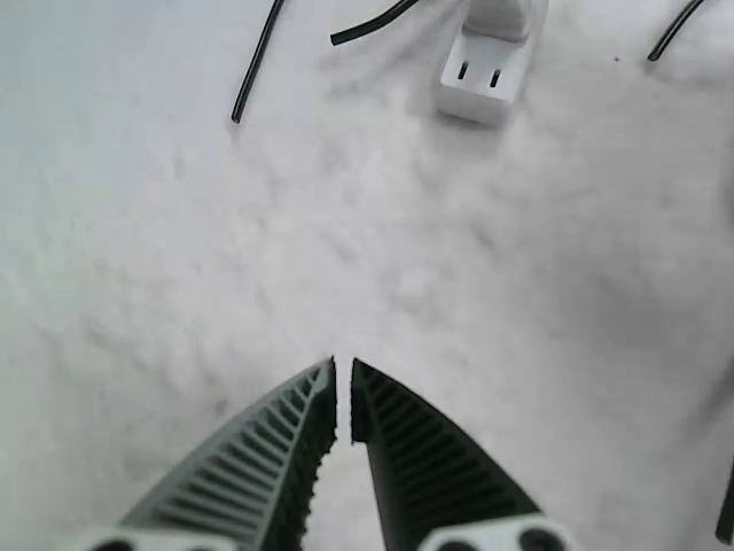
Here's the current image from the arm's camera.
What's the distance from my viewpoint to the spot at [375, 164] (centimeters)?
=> Maybe 20.4 cm.
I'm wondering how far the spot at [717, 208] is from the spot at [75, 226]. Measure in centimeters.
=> About 25.3 cm, straight-line.
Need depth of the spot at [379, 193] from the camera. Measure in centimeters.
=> Approximately 20.2 cm.
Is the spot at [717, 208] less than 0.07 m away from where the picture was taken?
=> No
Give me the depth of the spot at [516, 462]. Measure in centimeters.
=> About 17.6 cm.
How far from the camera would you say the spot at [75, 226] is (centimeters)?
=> Roughly 23.0 cm.
